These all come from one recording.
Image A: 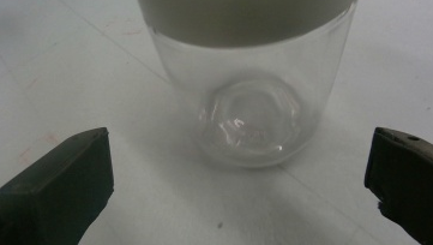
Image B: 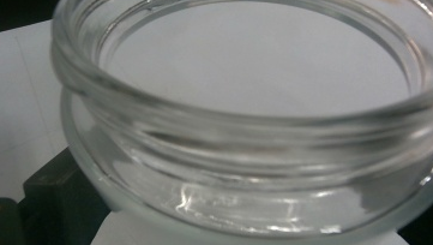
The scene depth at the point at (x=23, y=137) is 0.238 m.
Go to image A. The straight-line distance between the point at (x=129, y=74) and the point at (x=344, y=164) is 0.178 m.
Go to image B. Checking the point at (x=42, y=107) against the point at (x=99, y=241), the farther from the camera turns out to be the point at (x=42, y=107).
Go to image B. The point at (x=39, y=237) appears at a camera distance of 0.060 m.
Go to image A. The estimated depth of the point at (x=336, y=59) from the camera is 0.195 m.
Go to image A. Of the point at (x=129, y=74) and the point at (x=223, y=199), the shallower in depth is the point at (x=223, y=199).
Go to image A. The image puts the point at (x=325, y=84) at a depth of 0.183 m.
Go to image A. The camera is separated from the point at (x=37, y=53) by 0.264 m.
